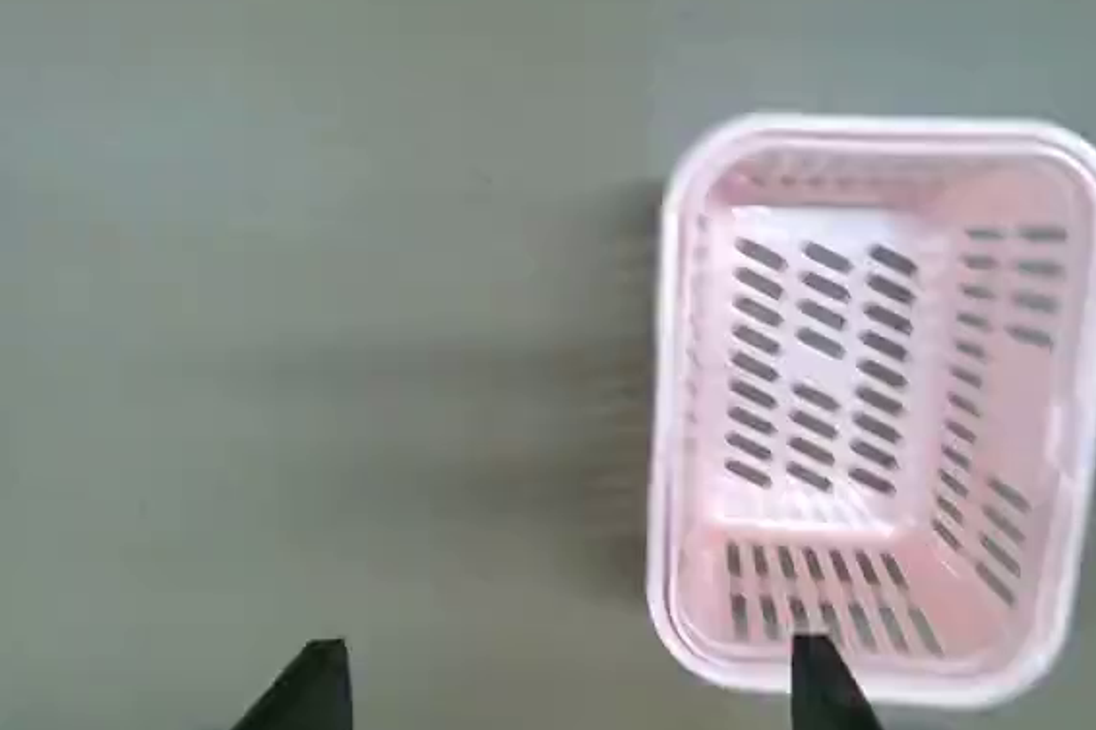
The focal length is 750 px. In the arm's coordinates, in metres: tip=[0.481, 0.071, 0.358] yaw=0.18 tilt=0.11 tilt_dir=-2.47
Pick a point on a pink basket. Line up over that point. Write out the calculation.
Pink basket: pixel (893, 293)
Going straight down, the gripper lands at: (659, 371)
Gap right in the image ≈ 0.150 m
Gap up in the image ≈ 0.052 m
Image right, in the arm's axes = (cos(yaw), sin(yaw)) = (cos(0.18), sin(0.18)) = (0.984, 0.179)
Image up, in the arm's axes = (-sin(yaw), cos(yaw)) = (-0.179, 0.984)
Move = gap right × image right + gap up × image up = 0.150 × (0.984, 0.179) + 0.052 × (-0.179, 0.984) = (0.138, 0.078) m
Target = tip + move = (0.481, 0.071) + (0.138, 0.078) = (0.619, 0.149) m
Distance to move = √(0.138² + 0.078²) = 0.159 m
Lined up before moving (within 0.02 m)? 0.159 ≥ 0.02, so no
